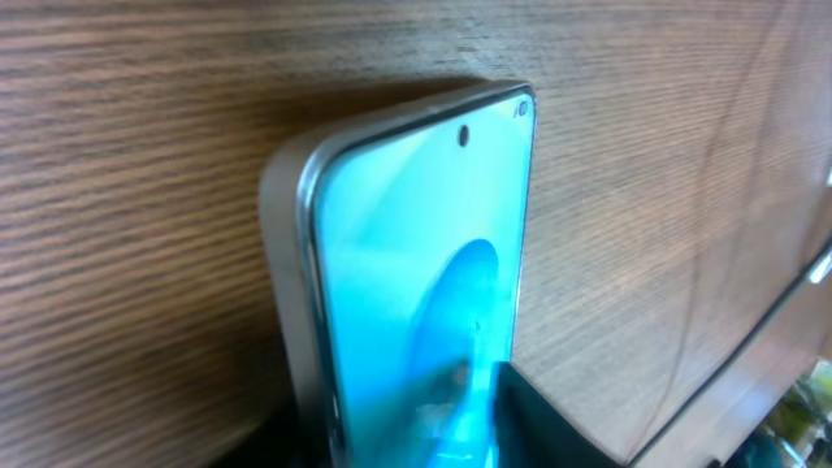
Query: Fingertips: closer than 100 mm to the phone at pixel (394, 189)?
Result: Yep.
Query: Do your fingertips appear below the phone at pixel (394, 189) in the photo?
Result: Yep.
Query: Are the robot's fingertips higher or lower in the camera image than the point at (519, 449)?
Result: Higher.
